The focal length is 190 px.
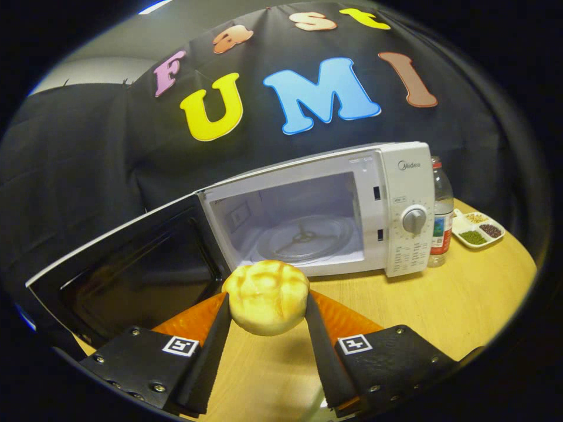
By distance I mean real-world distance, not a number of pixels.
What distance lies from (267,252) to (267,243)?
46 millimetres

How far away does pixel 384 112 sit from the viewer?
482 millimetres

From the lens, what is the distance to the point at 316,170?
0.252 metres

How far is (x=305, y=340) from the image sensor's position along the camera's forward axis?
0.210m

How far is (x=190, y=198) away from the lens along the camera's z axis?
304 millimetres

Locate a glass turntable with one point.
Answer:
(306, 237)

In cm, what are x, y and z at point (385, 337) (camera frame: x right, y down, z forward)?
(4.9, 6.5, 5.8)

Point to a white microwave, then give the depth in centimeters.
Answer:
(399, 194), 22.4 centimeters

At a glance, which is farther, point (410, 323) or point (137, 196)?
point (137, 196)

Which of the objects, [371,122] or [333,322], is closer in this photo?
[333,322]

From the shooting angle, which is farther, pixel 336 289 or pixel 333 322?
pixel 336 289

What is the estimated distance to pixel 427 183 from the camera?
204 millimetres

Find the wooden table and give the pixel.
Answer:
(463,299)

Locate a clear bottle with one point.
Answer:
(441, 217)

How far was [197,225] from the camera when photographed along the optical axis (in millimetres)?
322

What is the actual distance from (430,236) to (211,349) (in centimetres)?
31.7

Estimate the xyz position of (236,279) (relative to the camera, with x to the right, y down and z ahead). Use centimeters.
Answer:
(-3.4, 5.9, 13.2)

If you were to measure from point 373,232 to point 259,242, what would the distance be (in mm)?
273

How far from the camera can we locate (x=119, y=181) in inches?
29.24

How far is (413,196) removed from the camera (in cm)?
21.7

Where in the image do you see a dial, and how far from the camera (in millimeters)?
(414,220), 222 millimeters

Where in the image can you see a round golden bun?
(267, 296)

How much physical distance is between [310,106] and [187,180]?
0.612 m
